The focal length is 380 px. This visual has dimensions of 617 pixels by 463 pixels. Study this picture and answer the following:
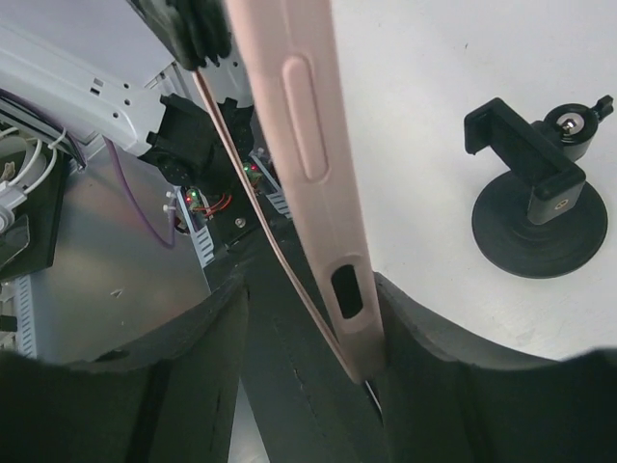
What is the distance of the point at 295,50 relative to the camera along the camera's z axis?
6.4 cm

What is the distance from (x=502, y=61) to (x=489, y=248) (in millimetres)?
228

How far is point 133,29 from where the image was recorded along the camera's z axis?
2.063 feet

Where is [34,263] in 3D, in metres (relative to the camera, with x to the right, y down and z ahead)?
(-0.473, 0.047, 0.639)

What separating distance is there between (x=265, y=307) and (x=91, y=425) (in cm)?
40.8

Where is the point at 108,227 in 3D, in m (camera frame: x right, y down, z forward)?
(-0.332, -0.016, 0.617)

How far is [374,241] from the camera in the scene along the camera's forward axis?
1.389 ft

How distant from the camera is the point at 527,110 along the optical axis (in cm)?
39.8

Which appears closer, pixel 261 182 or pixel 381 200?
pixel 381 200

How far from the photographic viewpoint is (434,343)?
0.261ft

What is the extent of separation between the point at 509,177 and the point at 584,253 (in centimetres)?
9.7

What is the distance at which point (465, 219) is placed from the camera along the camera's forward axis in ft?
1.280

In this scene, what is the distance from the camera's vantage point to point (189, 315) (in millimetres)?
100

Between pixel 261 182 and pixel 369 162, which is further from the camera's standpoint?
pixel 261 182

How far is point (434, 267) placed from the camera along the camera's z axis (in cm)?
38.8

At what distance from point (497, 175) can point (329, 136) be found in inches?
14.72

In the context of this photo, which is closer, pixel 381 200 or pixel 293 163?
pixel 293 163

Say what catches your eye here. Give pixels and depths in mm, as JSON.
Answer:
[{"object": "phone stand", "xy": [540, 212], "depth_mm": 210}]
